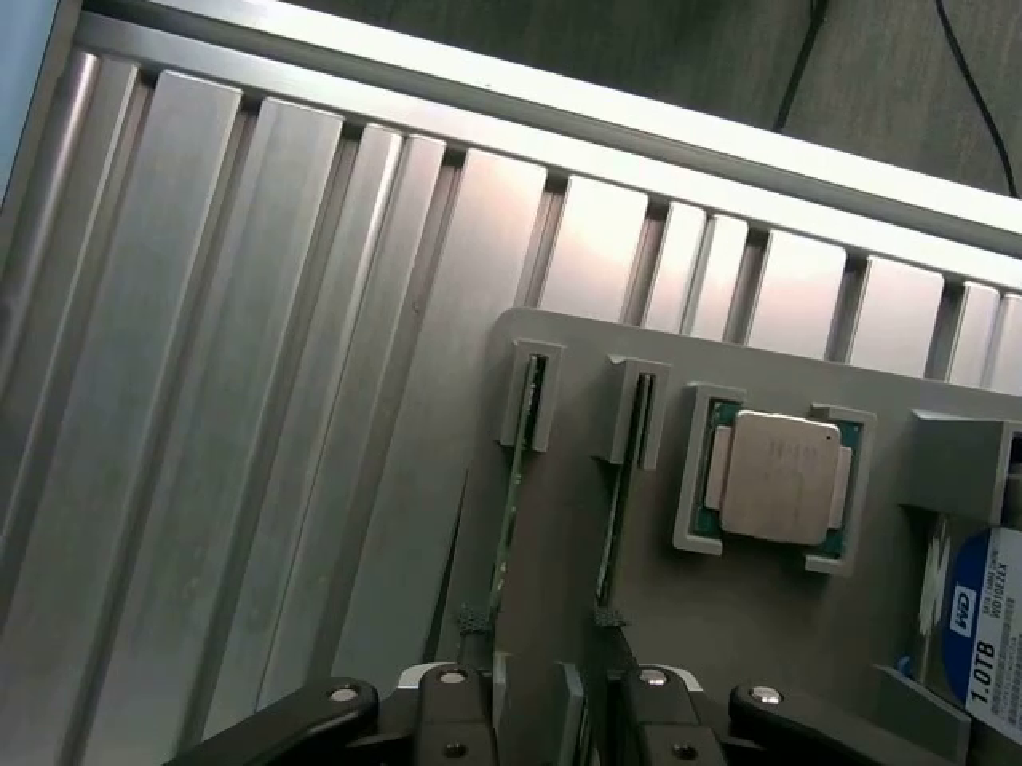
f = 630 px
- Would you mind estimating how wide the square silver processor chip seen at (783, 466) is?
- 1.5 inches.
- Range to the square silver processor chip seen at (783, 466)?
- 8.4 inches.
